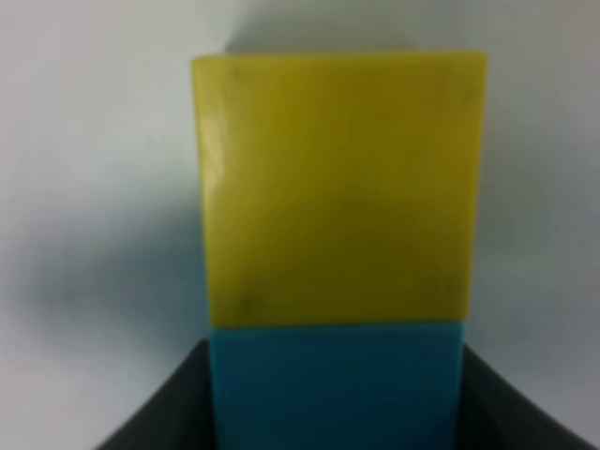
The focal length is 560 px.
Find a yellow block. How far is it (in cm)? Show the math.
Location: (337, 187)
Edges: (201, 192), (476, 184)
Size in pixels = √((476 - 201)² + (192 - 184)²) = 275 px
Real size ≈ 4.2 cm
Distance = focal length · real size / size in pixels = 560 · 4.2 / 275 = 8.6 cm
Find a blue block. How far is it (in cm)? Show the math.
Location: (337, 384)
Edges: (212, 386), (459, 386)
Size in pixels = 459 - 212 = 247 px
Real size ≈ 4.2 cm
Distance = focal length · real size / size in pixels = 560 · 4.2 / 247 = 9.5 cm
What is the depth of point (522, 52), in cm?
10.9
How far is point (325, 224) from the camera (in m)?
0.09
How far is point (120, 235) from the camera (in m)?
0.12
